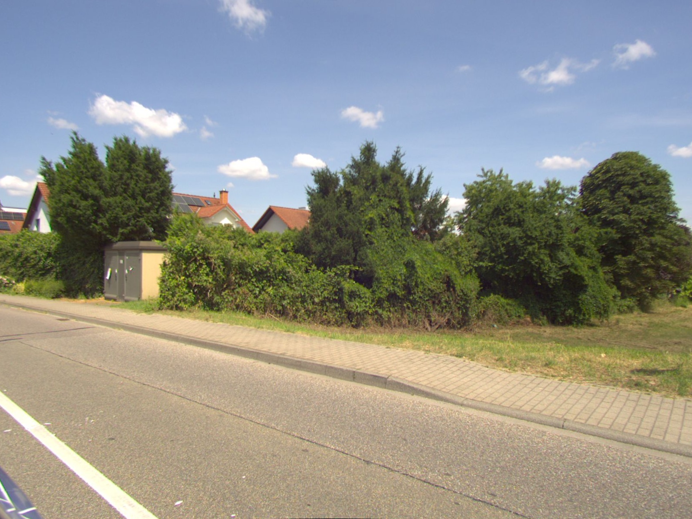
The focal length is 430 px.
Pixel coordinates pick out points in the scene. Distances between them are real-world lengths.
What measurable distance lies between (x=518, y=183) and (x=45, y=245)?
2958cm

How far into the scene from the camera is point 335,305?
1599 cm

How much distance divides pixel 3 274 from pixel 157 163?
15003 millimetres

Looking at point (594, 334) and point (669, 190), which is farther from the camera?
point (669, 190)

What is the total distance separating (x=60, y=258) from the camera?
19.0m

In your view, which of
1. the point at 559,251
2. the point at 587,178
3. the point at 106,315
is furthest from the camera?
the point at 587,178

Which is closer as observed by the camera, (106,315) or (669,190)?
(106,315)

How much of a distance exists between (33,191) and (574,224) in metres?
40.2

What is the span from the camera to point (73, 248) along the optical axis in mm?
17484

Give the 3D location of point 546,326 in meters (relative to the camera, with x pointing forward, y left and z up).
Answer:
(24.22, -11.10, -3.61)

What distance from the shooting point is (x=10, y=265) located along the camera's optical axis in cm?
2365

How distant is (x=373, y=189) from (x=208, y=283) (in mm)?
8971

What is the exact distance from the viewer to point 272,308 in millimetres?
14667

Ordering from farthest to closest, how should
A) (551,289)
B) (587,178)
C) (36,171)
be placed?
(587,178)
(551,289)
(36,171)

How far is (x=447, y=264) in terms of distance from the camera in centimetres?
2041

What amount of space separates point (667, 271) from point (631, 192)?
1191 centimetres

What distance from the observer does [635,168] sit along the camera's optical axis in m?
32.6

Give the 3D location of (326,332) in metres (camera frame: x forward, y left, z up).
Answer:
(13.47, 0.61, -2.22)

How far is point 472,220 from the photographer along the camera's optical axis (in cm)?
2653

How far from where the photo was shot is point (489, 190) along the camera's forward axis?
2900 centimetres

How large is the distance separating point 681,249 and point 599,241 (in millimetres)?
11669

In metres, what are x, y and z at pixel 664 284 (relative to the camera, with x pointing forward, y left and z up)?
(32.12, -23.23, -1.76)

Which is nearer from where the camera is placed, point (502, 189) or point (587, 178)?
point (502, 189)
